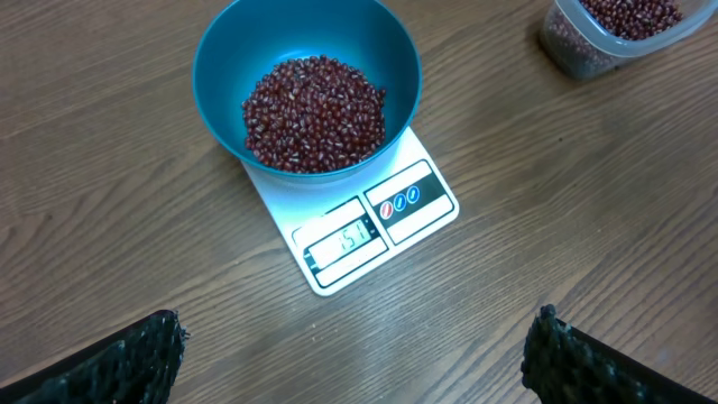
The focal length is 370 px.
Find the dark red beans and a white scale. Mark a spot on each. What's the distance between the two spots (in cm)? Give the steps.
Dark red beans: pixel (314, 112), depth ≈ 30.8 cm
White scale: pixel (432, 208), depth ≈ 33.2 cm
Offset across the image ≈ 13.2 cm
Depth offset = 33.2 − 30.8 = 2.4 cm
Distance = √(offset across the image² + depth offset²) = √(13.2² + 2.4²) = 13.4 cm
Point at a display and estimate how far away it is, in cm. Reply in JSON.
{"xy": [341, 238], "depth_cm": 31.8}
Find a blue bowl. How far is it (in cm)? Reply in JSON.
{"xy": [224, 56], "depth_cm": 29.2}
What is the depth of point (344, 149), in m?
0.299
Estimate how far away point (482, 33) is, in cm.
41.3
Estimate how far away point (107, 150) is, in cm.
34.6
